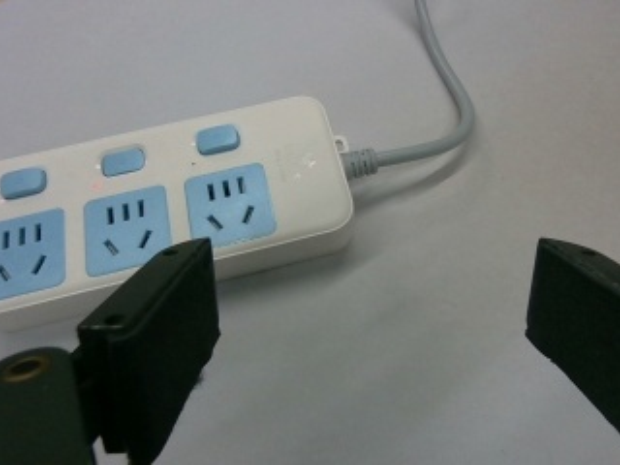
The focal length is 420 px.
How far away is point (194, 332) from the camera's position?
0.293 ft

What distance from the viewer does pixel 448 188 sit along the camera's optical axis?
21.2cm

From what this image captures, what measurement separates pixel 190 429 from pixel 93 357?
0.369 feet

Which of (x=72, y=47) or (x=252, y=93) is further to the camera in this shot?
(x=72, y=47)

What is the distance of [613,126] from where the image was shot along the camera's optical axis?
22.3 cm

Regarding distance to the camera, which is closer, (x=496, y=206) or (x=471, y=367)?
(x=471, y=367)

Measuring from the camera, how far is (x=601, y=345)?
0.07 metres

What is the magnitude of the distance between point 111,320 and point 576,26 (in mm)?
333

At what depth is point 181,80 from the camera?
28.0cm

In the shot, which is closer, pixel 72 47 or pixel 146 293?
pixel 146 293

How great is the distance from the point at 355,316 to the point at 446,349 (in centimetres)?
4.0

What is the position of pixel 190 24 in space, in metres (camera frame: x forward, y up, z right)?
(0.314, 0.153, -0.087)

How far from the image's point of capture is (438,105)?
0.24 meters

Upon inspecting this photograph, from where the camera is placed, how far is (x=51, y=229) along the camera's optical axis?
7.24 inches

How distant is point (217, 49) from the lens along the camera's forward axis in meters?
0.29

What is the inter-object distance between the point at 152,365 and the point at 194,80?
24.3 centimetres

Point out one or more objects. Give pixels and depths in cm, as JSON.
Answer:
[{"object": "blue switch", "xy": [123, 157], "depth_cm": 19.6}]

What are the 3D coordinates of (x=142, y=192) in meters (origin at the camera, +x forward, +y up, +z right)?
(0.187, 0.017, -0.072)
